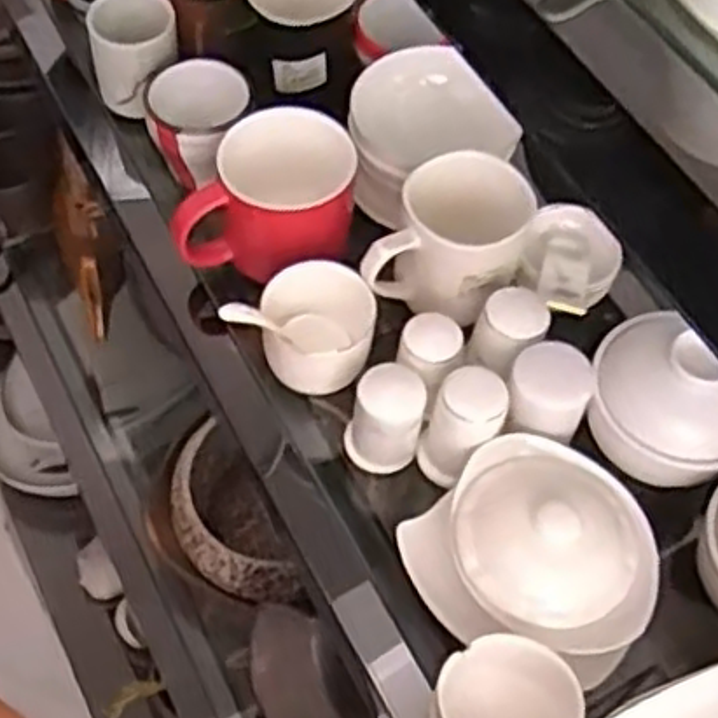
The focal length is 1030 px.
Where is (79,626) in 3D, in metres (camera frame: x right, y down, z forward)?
(-0.424, 0.406, 1.504)

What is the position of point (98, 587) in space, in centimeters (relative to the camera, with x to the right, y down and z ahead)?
(-38.1, 33.5, 145.6)

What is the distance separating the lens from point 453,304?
678mm

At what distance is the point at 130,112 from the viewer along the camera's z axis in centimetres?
80.0

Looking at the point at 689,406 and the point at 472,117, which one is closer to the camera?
the point at 689,406

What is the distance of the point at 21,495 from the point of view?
1.614 meters

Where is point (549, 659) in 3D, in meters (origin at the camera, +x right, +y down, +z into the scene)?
(0.099, 0.159, 0.542)

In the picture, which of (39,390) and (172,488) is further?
(39,390)

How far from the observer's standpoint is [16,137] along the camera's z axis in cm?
117.0

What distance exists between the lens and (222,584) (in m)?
0.878

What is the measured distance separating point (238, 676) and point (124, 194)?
66.8cm

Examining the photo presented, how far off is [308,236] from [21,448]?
92.4 cm

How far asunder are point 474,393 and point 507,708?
178mm

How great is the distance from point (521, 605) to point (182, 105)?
0.431 metres

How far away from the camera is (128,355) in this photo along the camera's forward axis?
1.483 metres

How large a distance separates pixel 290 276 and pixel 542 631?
0.877 feet

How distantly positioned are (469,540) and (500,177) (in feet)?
0.769

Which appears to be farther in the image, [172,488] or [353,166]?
[172,488]

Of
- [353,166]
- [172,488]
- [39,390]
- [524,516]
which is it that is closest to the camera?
[524,516]

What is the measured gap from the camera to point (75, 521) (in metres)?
1.584

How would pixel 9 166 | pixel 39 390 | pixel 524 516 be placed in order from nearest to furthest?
pixel 524 516 → pixel 9 166 → pixel 39 390

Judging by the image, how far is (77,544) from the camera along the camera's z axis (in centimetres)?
158.1

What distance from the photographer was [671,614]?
842 millimetres
